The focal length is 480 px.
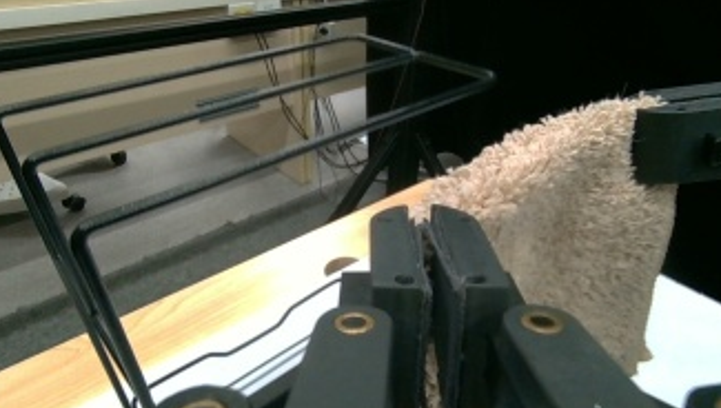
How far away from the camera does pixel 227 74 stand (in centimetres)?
147.8

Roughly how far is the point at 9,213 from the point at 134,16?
0.90m

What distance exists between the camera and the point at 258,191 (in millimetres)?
1796

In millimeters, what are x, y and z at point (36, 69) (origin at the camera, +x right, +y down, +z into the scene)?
(-761, -315, 1152)

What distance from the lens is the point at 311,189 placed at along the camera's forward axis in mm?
1829

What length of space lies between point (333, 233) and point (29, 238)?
1373 mm

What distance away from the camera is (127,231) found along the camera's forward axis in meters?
1.57

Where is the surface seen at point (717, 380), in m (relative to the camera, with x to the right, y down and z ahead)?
(0.312, 0.154, 0.405)

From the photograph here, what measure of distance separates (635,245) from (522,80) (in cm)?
136.9

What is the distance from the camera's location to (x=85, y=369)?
0.42 m

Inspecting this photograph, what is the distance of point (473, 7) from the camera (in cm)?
144.4

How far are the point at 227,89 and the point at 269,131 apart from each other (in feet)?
1.33

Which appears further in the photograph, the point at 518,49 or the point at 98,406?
the point at 518,49

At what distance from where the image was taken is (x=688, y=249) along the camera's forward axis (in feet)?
3.82

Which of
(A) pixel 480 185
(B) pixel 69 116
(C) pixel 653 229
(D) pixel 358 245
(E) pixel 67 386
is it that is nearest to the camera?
(A) pixel 480 185

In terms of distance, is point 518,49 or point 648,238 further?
point 518,49

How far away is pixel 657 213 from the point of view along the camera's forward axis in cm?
15.8

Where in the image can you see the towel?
(566, 220)
